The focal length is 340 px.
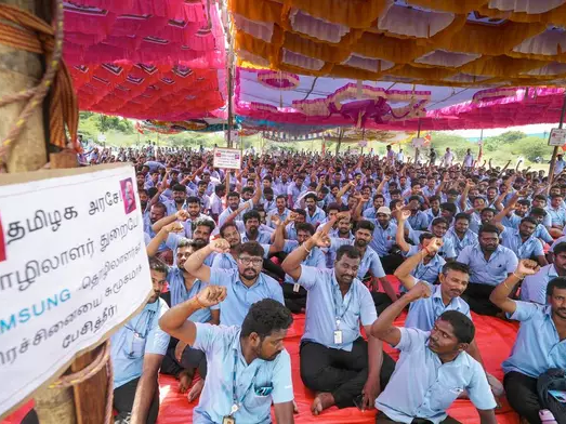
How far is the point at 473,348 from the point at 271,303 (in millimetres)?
2176

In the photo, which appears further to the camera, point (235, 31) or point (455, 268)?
point (235, 31)

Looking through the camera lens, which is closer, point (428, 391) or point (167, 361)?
point (428, 391)

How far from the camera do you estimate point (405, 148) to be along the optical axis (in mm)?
53098

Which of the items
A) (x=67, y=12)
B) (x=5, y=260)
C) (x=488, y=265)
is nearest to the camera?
(x=5, y=260)

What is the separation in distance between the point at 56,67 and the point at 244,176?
11.0 meters

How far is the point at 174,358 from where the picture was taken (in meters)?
3.23

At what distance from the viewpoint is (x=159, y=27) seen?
14.4 ft

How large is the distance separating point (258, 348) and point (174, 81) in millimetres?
8351

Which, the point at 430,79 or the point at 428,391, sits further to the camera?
the point at 430,79

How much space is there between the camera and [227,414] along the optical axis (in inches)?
86.6

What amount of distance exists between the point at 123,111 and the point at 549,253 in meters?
15.8

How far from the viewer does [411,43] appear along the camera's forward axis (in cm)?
503

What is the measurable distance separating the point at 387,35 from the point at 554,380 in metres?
4.49

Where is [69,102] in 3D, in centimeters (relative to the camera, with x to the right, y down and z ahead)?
(-54, -28, 86)

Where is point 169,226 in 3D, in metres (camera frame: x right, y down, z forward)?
(-0.99, 0.13, 2.94)

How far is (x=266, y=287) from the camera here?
132 inches

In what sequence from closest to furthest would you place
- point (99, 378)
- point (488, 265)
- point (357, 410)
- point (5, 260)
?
1. point (5, 260)
2. point (99, 378)
3. point (357, 410)
4. point (488, 265)

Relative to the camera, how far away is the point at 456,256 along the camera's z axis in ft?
17.2

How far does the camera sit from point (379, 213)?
19.8ft

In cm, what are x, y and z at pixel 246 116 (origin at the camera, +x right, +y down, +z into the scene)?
(-168, -437, 1550)

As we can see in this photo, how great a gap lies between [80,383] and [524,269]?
3.24m

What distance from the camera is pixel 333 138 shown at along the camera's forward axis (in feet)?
88.4
